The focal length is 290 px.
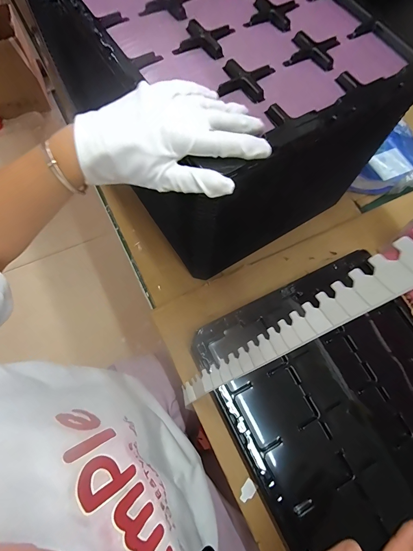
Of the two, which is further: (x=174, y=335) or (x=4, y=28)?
(x=4, y=28)

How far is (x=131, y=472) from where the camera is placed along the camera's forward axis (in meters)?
0.274

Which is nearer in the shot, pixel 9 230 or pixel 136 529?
pixel 136 529

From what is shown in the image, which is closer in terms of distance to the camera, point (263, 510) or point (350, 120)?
point (350, 120)

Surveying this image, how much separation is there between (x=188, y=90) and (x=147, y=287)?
0.313 metres

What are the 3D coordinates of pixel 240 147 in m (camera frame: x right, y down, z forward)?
(0.032, -0.120, 0.284)

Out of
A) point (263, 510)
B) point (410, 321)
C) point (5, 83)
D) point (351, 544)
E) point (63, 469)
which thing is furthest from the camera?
point (5, 83)

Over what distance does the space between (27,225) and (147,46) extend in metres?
0.254

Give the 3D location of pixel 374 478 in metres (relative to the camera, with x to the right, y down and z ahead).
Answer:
(0.228, 0.279, 0.392)

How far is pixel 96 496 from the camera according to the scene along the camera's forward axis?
232mm

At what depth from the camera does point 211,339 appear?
44.5 centimetres

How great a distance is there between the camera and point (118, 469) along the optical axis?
26.1 centimetres

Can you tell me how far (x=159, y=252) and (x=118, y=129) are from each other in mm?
288

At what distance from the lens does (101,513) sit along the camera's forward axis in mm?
227

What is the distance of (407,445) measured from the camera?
40.3 cm

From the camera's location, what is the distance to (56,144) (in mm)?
281

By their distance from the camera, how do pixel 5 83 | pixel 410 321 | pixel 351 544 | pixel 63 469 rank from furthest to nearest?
1. pixel 5 83
2. pixel 410 321
3. pixel 351 544
4. pixel 63 469

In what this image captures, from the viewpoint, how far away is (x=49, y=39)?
54.0 cm

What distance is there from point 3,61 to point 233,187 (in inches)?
67.10

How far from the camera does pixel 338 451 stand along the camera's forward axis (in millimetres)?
398

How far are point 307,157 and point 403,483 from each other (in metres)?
0.448

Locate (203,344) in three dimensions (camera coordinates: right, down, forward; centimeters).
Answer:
(-0.5, 10.8, 44.2)

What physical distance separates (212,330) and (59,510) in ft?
0.931
